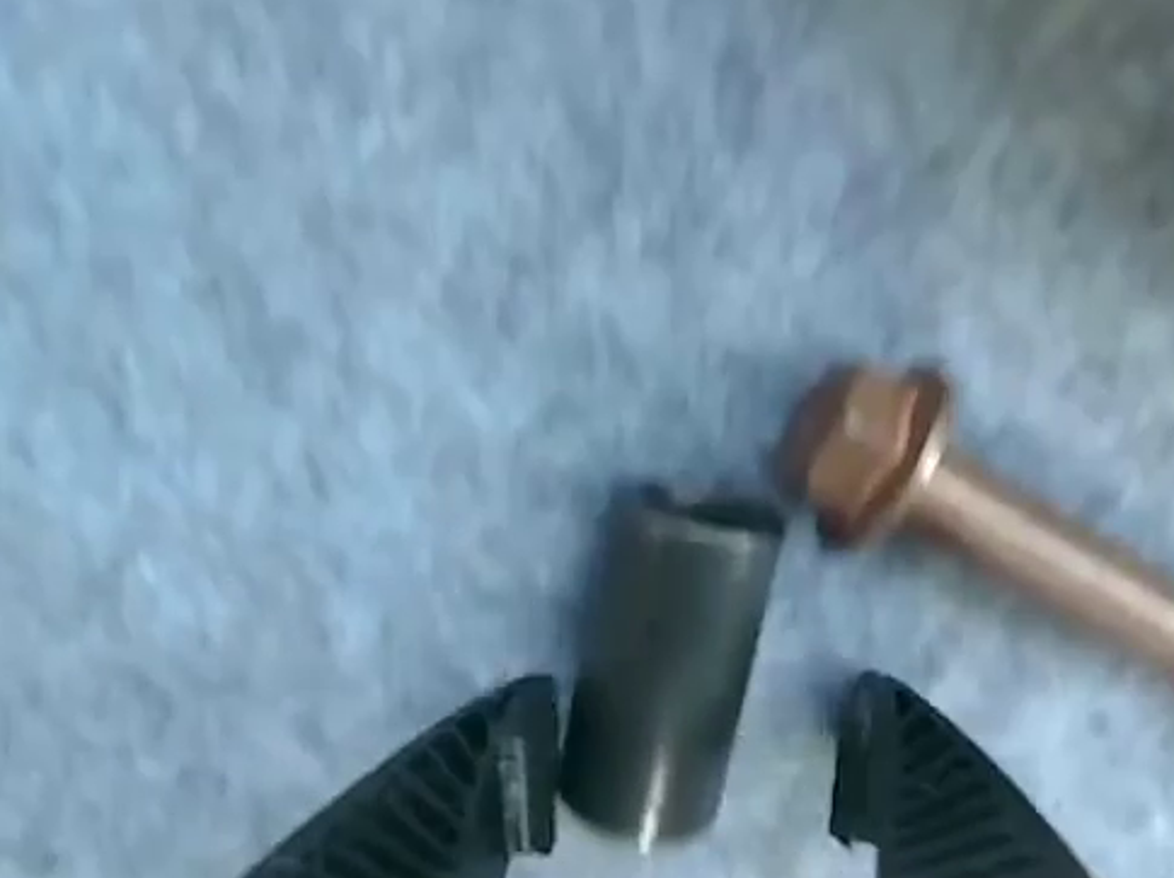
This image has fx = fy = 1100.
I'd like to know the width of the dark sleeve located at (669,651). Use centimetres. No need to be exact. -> 2 cm
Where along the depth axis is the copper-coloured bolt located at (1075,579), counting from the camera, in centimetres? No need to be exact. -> 12 cm
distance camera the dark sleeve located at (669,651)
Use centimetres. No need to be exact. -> 12 cm
